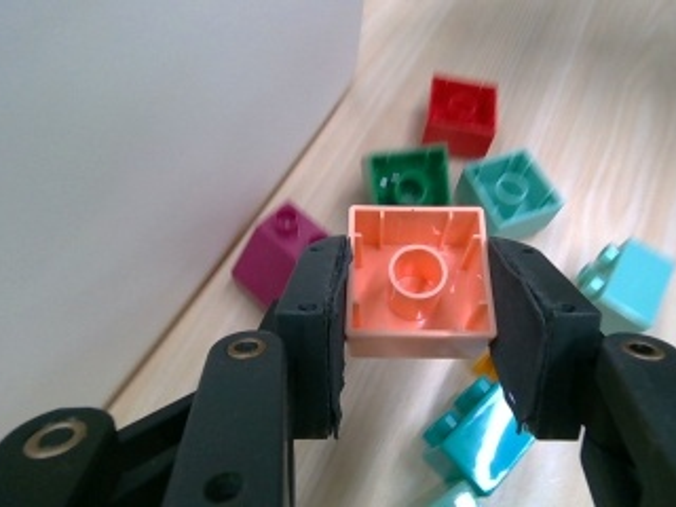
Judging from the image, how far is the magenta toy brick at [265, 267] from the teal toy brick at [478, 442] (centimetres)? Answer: 9.2
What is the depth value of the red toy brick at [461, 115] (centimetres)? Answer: 21.3
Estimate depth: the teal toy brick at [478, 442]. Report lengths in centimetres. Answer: 13.4
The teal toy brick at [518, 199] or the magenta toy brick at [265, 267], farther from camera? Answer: teal toy brick
